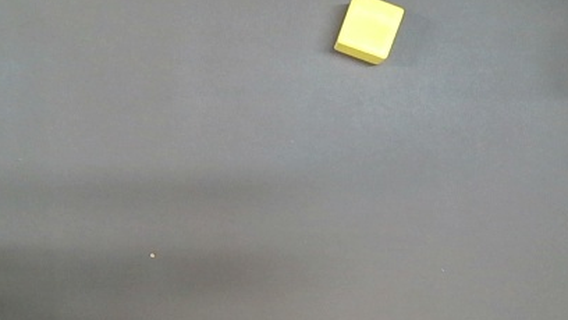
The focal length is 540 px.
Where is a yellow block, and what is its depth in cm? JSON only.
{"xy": [371, 25], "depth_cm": 50.7}
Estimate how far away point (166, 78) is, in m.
0.56
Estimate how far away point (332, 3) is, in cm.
55.2
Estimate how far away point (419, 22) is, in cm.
55.2
